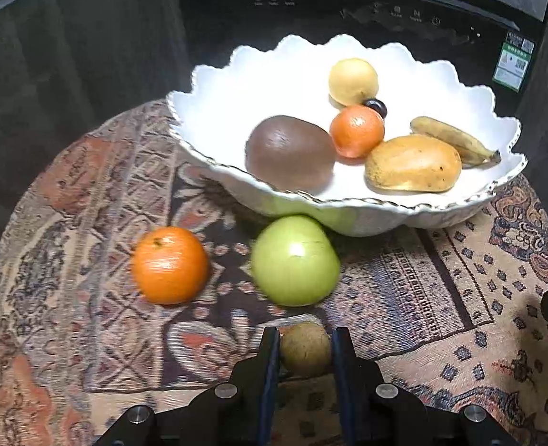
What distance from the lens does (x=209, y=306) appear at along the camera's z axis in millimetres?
168

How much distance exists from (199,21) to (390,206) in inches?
21.32

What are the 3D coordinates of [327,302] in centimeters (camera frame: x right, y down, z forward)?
(3.1, 4.6, 16.3)

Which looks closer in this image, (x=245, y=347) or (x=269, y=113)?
(x=245, y=347)

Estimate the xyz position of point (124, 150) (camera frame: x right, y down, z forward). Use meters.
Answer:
(-0.172, -0.087, 0.298)

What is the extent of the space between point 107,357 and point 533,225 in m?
0.34

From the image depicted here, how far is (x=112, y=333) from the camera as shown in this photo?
15.9 cm

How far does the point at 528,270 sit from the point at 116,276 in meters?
0.31

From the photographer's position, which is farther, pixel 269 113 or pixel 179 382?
pixel 269 113

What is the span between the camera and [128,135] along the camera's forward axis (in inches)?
12.59

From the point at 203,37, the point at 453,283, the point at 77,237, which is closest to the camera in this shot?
the point at 453,283

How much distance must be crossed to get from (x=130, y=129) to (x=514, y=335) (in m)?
0.43

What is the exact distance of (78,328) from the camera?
0.16 metres

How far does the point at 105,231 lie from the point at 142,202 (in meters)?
0.04

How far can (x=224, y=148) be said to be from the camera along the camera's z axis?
222mm

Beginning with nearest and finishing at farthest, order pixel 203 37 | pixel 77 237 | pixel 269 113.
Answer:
1. pixel 77 237
2. pixel 269 113
3. pixel 203 37

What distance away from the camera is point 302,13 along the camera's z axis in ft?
1.22

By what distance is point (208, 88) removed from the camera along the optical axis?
0.818 feet

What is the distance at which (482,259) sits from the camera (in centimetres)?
16.9

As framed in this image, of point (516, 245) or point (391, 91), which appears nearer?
point (516, 245)

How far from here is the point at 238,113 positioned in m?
0.26

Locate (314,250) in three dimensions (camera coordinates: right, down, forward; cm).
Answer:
(2.0, 1.3, 14.1)

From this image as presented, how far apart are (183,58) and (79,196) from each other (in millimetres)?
417
